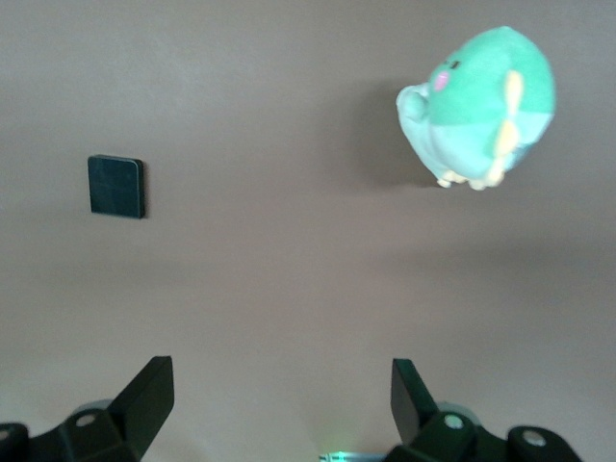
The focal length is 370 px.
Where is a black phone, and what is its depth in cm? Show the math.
Location: (116, 188)
Opposite edges: (116, 157), (116, 215)
Apparent span = 215 - 157 = 58 px
Physical span: about 8.2 cm
Depth = focal length * physical span / apparent span = 370 * 8.2 / 58 = 52.3 cm
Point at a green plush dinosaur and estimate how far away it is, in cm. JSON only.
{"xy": [481, 107], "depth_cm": 30.6}
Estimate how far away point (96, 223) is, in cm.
55.1
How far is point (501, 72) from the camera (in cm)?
29.6
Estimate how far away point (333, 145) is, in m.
0.493
